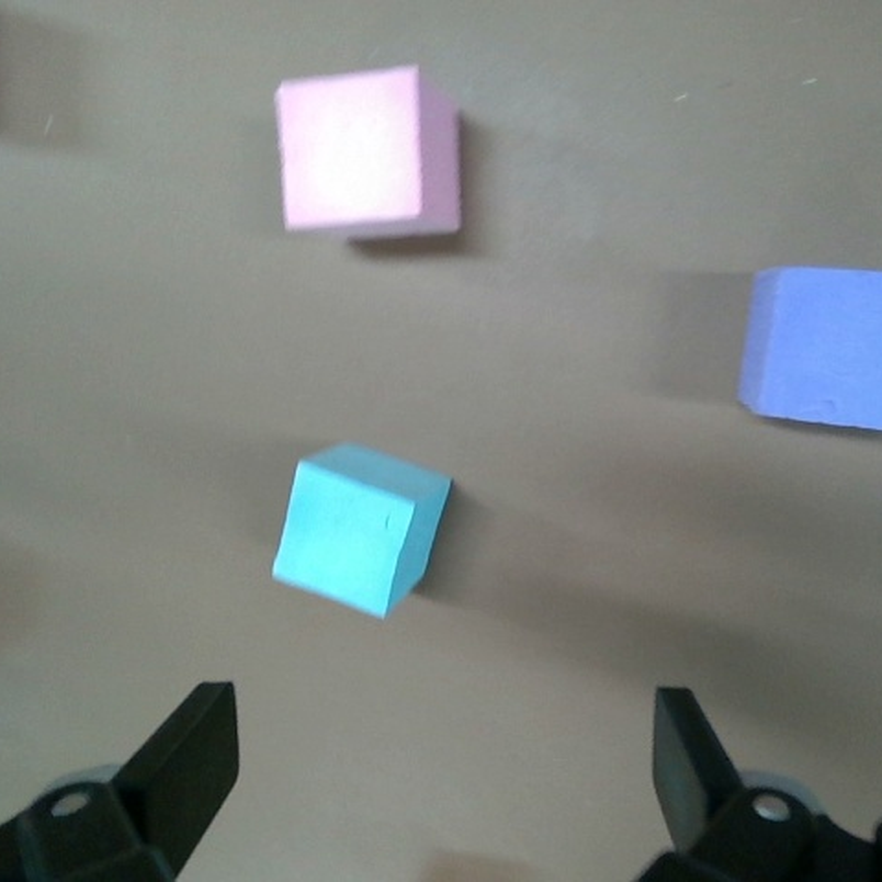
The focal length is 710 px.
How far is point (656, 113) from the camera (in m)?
0.33
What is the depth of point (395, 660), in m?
0.41
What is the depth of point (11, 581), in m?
0.46
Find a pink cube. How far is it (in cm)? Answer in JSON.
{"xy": [368, 153], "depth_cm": 30.2}
